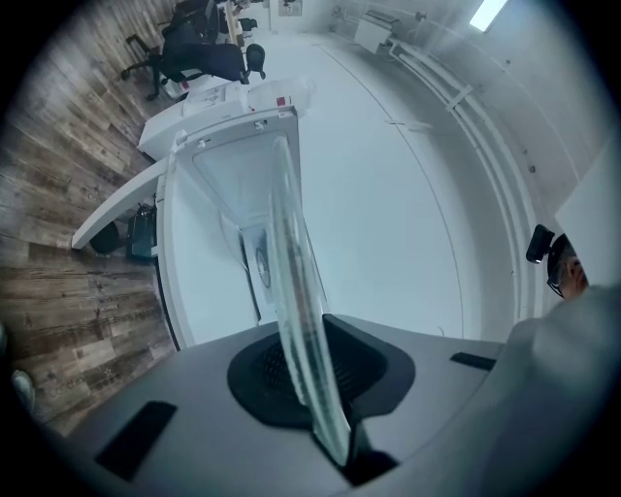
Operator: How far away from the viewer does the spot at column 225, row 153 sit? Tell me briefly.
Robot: 24.0 cm from the camera.
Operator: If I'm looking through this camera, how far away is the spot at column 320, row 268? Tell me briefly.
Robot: Somewhere near 82.8 cm.
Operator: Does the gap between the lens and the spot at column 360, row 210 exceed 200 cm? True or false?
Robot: false
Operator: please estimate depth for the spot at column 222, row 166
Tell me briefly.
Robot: Looks like 26.5 cm.
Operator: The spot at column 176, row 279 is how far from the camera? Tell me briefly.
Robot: Around 19.0 cm.
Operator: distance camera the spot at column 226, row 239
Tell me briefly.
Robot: Estimated at 42.4 cm.
